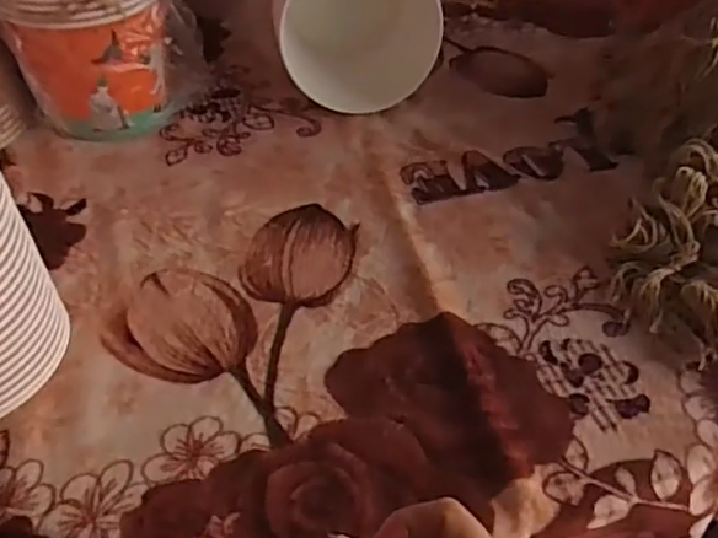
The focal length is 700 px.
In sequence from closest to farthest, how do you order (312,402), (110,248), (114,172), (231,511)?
1. (231,511)
2. (312,402)
3. (110,248)
4. (114,172)

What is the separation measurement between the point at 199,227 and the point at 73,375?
181 mm

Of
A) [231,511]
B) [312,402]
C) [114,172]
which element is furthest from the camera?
[114,172]

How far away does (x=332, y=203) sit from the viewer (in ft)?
2.164

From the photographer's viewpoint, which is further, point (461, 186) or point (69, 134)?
point (69, 134)

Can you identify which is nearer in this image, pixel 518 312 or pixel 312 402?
pixel 312 402

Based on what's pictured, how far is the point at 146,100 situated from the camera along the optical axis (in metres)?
0.742

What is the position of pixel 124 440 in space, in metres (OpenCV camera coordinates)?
(-0.160, 0.118, 0.478)

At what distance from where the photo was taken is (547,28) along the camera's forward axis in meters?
0.896

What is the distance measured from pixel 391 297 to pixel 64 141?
41.6 centimetres

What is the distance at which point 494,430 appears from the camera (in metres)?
0.468

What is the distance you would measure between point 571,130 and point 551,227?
0.156 m

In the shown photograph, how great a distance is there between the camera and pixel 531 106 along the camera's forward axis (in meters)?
0.766

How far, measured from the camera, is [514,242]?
0.616 metres

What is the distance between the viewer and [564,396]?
1.626ft

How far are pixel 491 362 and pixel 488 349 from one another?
0.045 feet

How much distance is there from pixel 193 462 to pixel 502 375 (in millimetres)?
225

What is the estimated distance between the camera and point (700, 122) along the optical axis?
64.9 cm

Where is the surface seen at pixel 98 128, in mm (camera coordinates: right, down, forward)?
(-270, -145, 744)

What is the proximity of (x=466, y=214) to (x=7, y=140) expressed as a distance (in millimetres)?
488

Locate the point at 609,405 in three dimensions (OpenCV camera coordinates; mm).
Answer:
(175, 96, 486)

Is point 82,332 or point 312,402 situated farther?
point 82,332

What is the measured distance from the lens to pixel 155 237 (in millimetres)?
637
